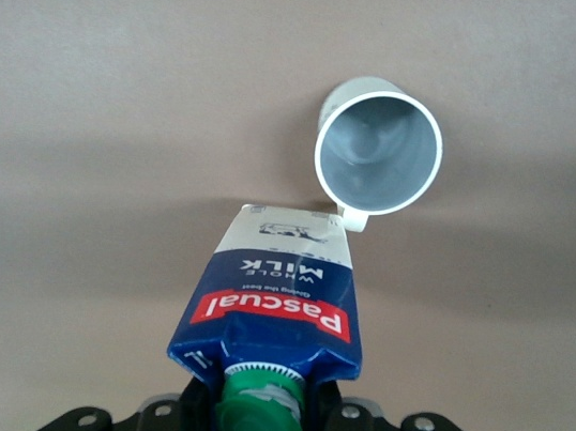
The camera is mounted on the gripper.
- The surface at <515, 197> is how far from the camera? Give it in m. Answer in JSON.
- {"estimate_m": 0.362}
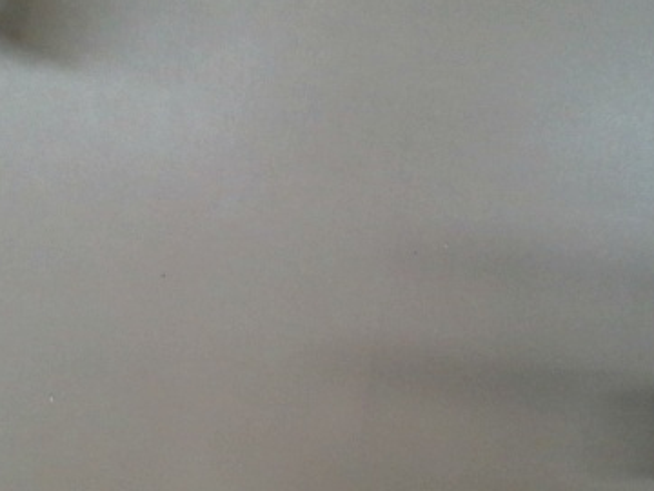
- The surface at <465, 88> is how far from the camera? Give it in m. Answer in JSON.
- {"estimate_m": 0.592}
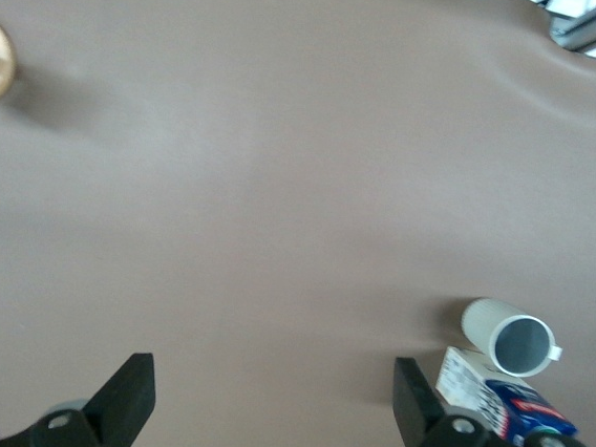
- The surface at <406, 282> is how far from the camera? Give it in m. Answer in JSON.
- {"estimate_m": 0.604}
